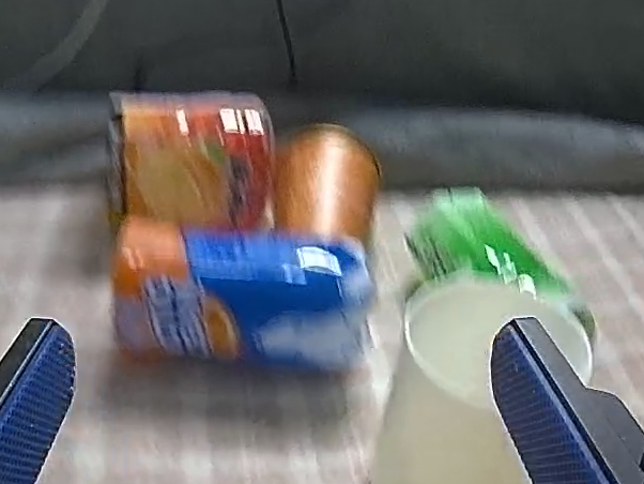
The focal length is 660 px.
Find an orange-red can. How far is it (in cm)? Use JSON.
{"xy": [196, 164], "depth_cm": 37.3}
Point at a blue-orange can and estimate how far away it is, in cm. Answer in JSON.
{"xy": [244, 303], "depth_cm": 29.9}
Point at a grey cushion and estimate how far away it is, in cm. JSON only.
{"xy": [297, 19], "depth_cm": 46.6}
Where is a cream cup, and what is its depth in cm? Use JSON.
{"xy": [442, 437], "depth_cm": 21.5}
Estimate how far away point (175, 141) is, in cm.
37.3
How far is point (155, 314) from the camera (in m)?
0.298
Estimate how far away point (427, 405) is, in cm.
21.5
